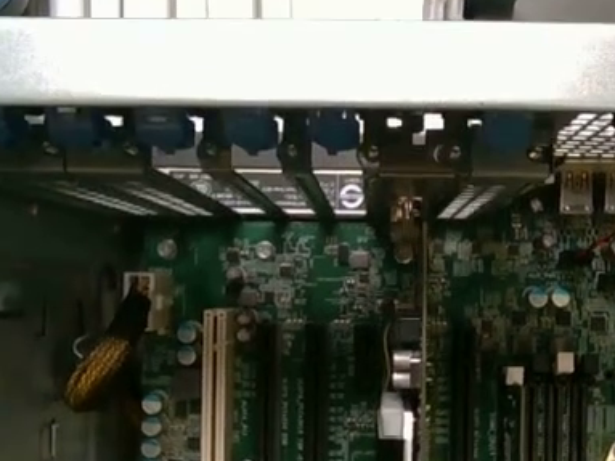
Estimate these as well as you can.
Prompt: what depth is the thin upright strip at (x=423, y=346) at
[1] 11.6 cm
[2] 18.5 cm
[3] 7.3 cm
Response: 2

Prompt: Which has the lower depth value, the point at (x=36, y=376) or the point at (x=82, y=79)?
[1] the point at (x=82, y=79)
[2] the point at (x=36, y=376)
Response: 1

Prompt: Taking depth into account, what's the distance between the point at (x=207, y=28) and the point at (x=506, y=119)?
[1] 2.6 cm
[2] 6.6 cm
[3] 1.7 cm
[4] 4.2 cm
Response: 2

